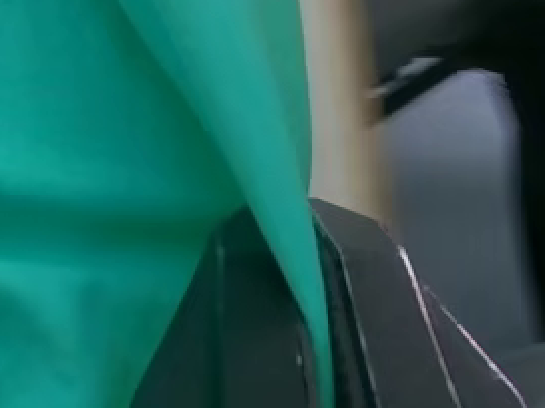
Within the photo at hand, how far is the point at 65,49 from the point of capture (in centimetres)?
9.9

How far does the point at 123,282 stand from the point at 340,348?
32mm

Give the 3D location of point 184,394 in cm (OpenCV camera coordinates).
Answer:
(-0.7, 1.5, 6.4)

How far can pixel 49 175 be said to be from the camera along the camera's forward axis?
92 millimetres

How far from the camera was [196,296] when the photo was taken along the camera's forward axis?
7.2 cm

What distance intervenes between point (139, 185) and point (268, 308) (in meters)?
0.03

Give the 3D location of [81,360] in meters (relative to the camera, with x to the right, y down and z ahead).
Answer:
(-0.021, 0.017, 0.085)

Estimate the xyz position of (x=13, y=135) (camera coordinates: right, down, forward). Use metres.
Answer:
(-0.032, -0.008, 0.094)

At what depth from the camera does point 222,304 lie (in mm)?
69

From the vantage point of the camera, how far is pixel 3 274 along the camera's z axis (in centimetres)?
8.8

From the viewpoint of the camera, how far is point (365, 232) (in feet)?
0.25

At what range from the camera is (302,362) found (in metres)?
0.07

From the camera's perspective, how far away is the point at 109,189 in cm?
9.2

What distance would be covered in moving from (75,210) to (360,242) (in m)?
0.04

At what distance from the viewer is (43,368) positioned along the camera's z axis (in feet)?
0.28
